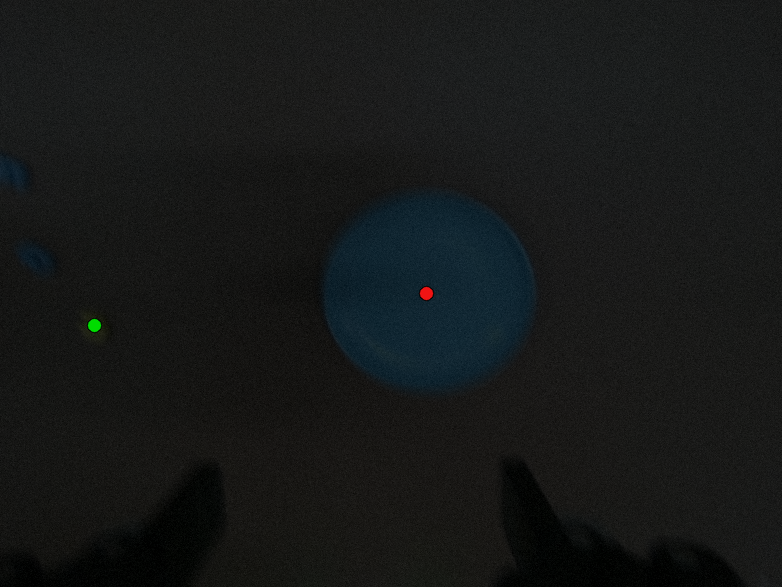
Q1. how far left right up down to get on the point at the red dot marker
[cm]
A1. Right by 4.6 centimetres and up by 2.8 centimetres.

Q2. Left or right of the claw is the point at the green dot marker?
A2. Left.

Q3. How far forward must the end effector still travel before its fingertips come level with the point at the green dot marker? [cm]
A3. Approx. 33.1 centimetres.

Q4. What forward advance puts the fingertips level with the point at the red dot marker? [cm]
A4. Approx. 30.0 centimetres.

